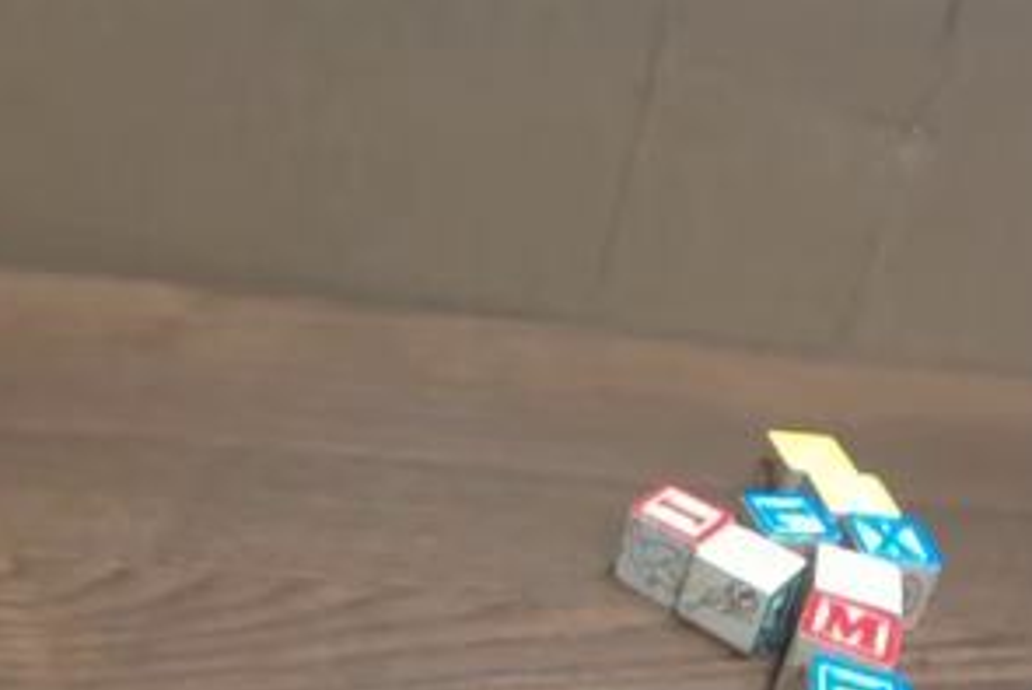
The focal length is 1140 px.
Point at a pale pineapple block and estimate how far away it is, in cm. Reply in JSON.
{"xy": [739, 590], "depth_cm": 38.7}
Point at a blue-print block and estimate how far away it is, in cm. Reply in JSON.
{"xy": [893, 541], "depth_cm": 41.6}
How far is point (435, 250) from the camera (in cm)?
61.7
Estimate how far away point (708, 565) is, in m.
0.394
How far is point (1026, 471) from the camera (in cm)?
55.0
